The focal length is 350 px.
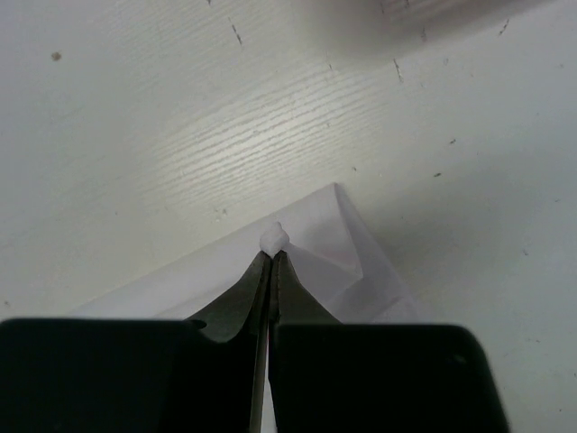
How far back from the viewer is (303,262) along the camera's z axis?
0.236 m

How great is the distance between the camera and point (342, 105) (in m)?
0.222

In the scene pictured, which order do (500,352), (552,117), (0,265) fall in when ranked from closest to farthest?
(552,117) < (500,352) < (0,265)

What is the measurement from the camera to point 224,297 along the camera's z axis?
0.095m

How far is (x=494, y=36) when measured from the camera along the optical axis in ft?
0.679

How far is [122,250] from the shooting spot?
0.251 metres

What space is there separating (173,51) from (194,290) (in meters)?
0.160

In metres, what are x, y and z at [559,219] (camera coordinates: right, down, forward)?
(0.167, -0.001, 0.216)

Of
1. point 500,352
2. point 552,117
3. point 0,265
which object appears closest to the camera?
point 552,117

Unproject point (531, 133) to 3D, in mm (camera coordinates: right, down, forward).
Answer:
(147, -54, 211)

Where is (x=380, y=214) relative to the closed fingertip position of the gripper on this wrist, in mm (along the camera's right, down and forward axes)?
(66, -22, 78)

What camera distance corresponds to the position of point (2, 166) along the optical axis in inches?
9.96

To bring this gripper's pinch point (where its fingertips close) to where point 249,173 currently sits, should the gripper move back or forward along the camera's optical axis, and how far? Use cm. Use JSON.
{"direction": "forward", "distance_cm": 8.4}

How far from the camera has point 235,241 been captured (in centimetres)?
24.0

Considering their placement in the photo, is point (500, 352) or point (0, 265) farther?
point (0, 265)

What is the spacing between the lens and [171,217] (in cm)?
24.4

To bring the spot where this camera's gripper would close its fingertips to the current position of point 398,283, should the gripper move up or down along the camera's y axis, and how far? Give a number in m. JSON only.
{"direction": "down", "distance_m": 0.024}

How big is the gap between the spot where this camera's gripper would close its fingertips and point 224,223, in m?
0.099

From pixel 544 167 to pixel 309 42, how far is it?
0.534ft

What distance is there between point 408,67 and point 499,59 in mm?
52

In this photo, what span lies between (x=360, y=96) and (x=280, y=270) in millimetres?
146

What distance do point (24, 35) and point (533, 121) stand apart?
33.5 cm

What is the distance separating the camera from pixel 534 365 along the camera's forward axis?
9.00 inches

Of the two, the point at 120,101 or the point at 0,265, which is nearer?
the point at 120,101

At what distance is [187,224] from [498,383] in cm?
23.5

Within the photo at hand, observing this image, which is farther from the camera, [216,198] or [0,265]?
[0,265]

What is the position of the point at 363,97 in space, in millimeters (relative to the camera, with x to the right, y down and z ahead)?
(47, -77, 219)
